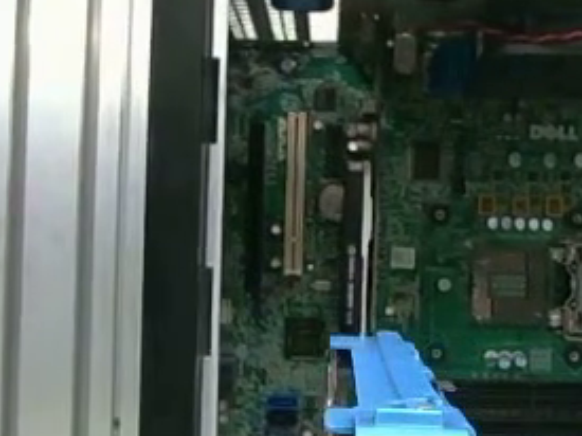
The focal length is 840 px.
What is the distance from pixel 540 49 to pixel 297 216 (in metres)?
0.171

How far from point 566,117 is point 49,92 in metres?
0.287

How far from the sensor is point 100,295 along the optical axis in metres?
0.475

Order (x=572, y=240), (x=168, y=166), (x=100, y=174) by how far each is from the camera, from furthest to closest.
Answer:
(x=100, y=174), (x=572, y=240), (x=168, y=166)

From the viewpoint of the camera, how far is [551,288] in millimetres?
444

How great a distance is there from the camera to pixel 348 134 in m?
0.442

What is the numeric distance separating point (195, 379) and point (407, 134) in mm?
208

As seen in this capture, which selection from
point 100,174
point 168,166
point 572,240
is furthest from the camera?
point 100,174

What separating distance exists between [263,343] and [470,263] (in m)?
0.119

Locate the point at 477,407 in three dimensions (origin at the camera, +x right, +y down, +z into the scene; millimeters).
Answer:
(99, 100, 440)

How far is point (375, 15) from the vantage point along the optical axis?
375 mm

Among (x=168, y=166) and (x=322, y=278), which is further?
(x=322, y=278)

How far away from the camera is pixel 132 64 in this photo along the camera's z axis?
0.480m

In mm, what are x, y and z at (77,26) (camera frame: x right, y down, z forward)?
(-120, -108, 482)

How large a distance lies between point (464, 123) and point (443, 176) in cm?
3.1

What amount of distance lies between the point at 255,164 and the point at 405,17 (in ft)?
0.399

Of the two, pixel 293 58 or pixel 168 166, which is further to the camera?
pixel 293 58

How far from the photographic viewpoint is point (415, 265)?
1.474 ft

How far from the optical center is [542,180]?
0.447 m

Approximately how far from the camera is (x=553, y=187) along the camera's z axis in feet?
1.465

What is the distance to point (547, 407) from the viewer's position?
1.437ft

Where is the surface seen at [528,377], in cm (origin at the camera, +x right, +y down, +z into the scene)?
(12.8, 8.6, 44.4)
